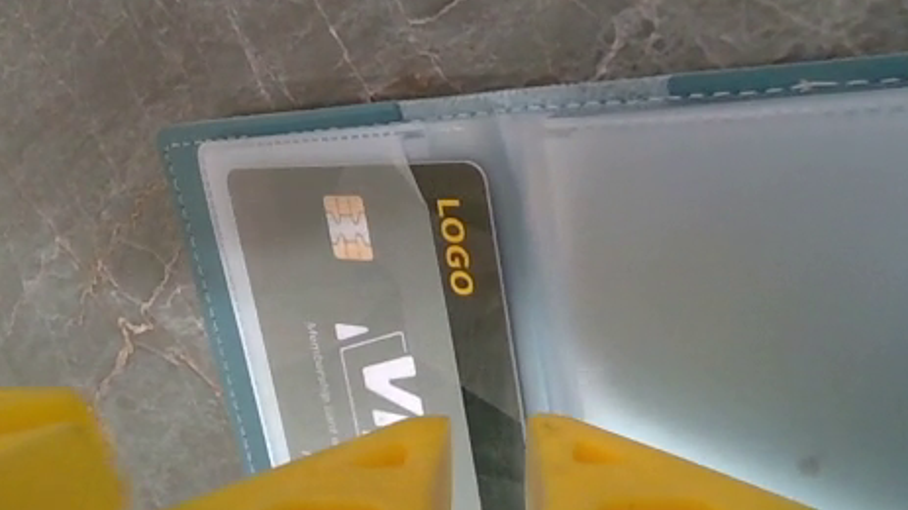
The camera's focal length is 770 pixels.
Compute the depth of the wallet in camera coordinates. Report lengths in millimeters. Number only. 88
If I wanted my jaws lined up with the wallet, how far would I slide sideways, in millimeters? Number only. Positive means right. +38
